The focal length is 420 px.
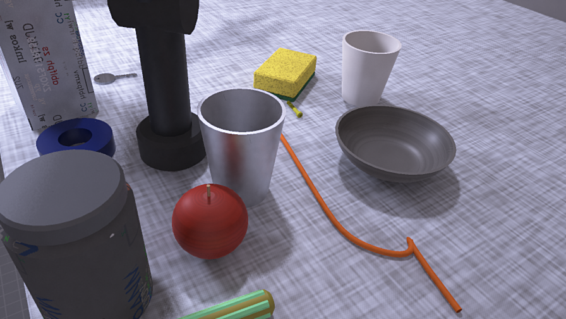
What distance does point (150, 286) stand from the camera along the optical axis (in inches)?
11.62

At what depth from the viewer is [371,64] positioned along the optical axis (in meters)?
0.495

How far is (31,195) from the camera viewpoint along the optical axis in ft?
0.734

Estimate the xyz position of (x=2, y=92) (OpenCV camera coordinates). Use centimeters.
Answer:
(-34.6, -8.2, 51.2)

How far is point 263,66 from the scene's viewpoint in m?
0.547

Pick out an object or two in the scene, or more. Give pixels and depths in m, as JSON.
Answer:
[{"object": "bowl", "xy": [394, 142], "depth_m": 0.475}, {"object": "sponge", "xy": [285, 73], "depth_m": 0.536}, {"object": "cup", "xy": [366, 66], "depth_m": 0.498}]

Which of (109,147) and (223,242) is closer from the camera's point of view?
(223,242)

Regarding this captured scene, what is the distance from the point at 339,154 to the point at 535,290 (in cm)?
21.7

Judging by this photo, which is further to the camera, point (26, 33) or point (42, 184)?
point (26, 33)

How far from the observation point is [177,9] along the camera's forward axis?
12.55 inches

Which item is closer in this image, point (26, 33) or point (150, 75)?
point (150, 75)

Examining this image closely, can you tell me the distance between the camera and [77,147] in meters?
0.408

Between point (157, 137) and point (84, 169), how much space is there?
16.2 cm

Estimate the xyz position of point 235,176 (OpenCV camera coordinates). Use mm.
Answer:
(-41, 15, 354)

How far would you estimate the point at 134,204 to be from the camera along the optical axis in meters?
0.254

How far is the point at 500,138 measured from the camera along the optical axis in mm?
504

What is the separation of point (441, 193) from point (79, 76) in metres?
0.404

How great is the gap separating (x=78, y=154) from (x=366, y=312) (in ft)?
0.743
